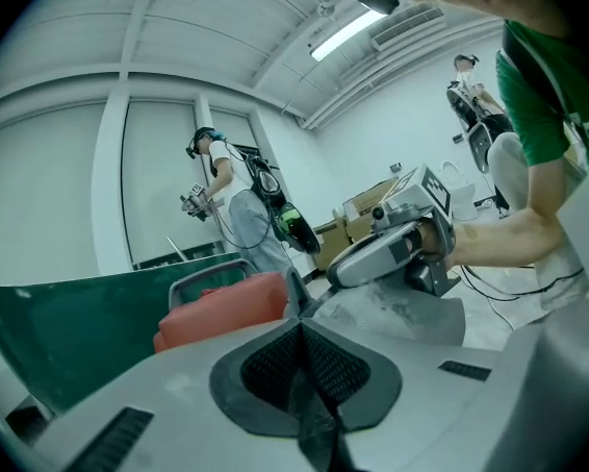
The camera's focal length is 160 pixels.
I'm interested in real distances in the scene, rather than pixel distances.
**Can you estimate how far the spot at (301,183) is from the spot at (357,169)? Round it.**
49 in.

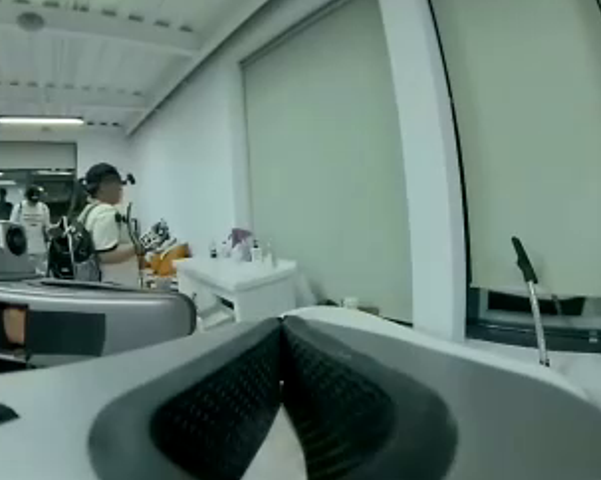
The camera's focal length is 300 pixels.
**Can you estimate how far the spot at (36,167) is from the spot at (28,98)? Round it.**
46 in.

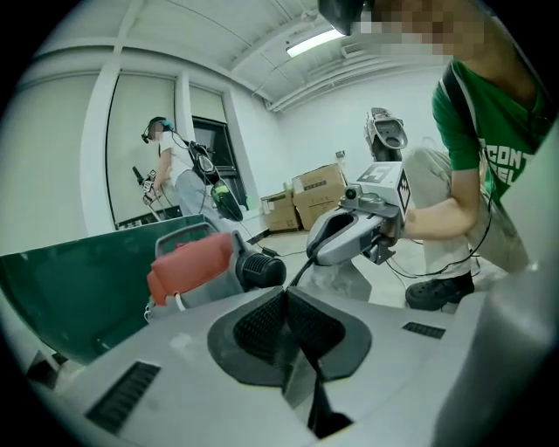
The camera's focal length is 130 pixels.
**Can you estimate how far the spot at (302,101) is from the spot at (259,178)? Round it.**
86 in.

